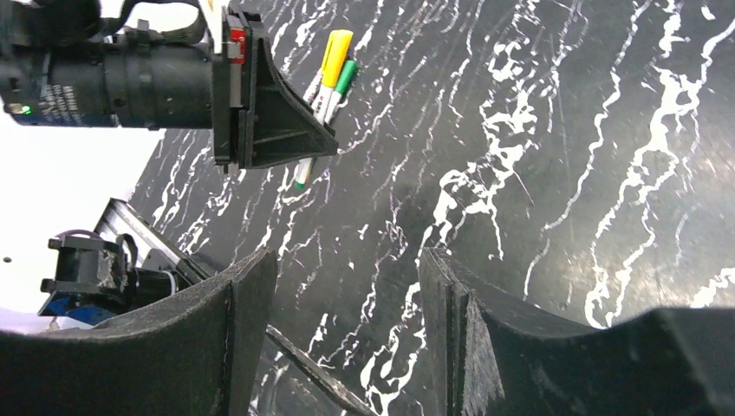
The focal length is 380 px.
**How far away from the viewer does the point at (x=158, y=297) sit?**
46.0 cm

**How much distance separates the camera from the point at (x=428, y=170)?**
35.0 cm

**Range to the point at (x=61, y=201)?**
63.3 cm

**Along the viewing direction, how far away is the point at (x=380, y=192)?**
37.1 cm

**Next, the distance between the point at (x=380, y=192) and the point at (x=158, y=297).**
31.1 cm

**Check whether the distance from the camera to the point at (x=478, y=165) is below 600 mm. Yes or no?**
yes

